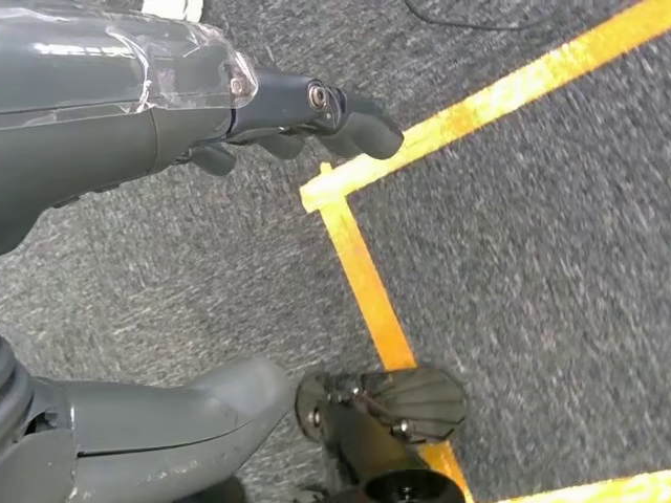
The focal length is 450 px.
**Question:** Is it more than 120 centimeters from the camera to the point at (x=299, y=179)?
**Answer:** Nope

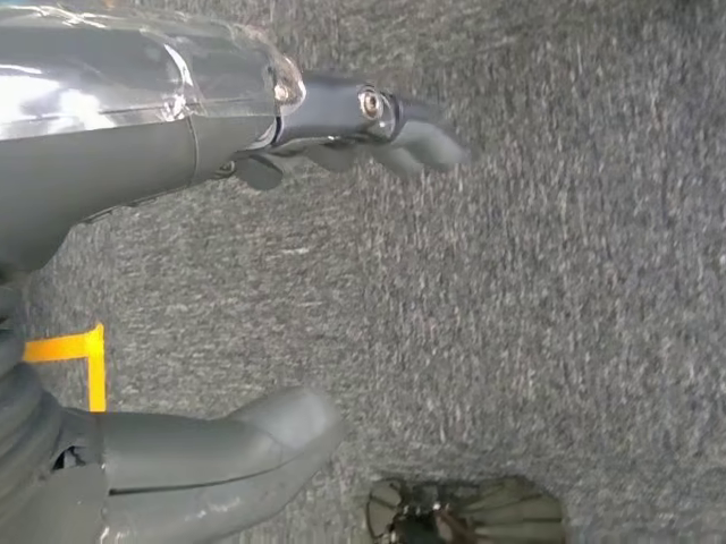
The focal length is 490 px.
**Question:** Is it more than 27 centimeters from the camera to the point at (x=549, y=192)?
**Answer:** Yep

